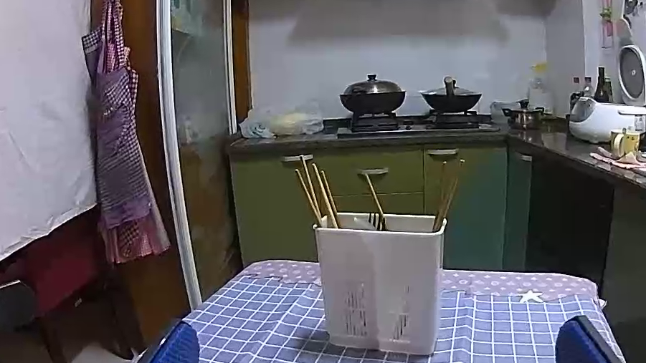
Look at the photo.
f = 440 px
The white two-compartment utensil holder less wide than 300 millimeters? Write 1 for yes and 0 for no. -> 1
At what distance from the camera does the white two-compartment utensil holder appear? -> ~489 millimeters.
